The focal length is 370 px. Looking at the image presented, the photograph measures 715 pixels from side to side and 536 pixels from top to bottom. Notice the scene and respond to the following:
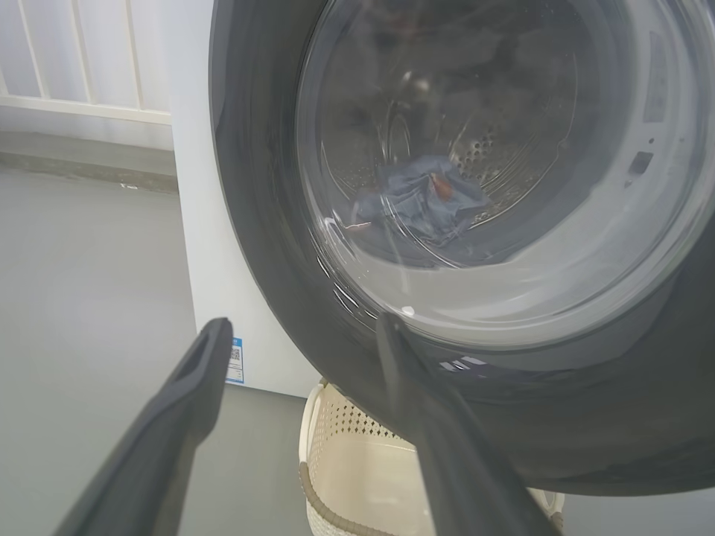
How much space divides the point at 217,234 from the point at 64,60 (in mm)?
1123

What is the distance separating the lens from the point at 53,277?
78.1 centimetres

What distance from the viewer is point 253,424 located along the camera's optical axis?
0.570m

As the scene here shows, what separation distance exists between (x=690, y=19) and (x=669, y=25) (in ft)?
0.050

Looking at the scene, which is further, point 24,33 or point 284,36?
point 24,33

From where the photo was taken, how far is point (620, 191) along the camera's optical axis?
42.0cm

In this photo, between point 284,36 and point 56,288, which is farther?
point 56,288

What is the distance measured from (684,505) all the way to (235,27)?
89.4cm

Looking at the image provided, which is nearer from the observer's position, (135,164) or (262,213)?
(262,213)

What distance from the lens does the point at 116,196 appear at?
3.777 ft

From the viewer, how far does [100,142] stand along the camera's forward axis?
1222mm

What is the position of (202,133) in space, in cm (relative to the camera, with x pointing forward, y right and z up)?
(38.7, -16.8, 14.8)

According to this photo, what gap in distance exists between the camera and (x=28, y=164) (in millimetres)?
1129

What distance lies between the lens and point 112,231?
988 mm

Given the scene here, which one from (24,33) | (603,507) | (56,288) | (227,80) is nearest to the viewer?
(227,80)

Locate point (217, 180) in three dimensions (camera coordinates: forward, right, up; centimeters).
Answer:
(41.2, -16.2, 10.2)

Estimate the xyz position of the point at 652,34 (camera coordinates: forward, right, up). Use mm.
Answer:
(347, 265, 211)

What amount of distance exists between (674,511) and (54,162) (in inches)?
69.96

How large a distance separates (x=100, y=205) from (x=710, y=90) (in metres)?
1.381

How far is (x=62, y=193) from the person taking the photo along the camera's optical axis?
3.702ft

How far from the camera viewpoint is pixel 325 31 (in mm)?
347

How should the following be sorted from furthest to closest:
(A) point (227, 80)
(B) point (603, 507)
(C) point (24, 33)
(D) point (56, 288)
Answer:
(C) point (24, 33), (D) point (56, 288), (B) point (603, 507), (A) point (227, 80)

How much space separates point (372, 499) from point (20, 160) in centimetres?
150.6
